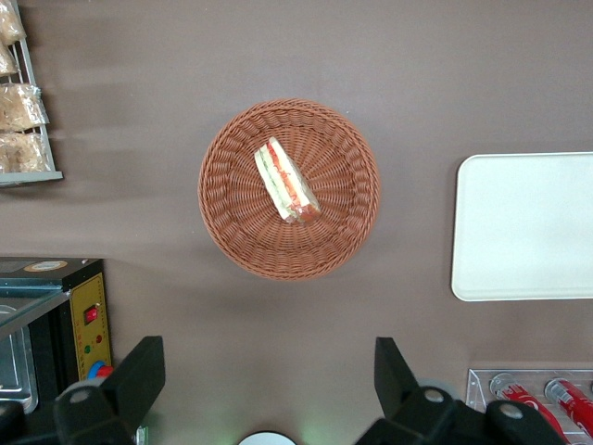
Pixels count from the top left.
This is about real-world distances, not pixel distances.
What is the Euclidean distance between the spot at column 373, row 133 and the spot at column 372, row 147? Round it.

approx. 2 centimetres

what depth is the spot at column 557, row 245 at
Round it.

approx. 64 centimetres

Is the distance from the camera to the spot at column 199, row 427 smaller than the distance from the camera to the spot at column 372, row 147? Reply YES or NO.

NO

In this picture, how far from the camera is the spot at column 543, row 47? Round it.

approx. 58 centimetres

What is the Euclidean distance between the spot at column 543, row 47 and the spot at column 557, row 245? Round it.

approx. 34 centimetres

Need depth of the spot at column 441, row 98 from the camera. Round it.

approx. 60 centimetres

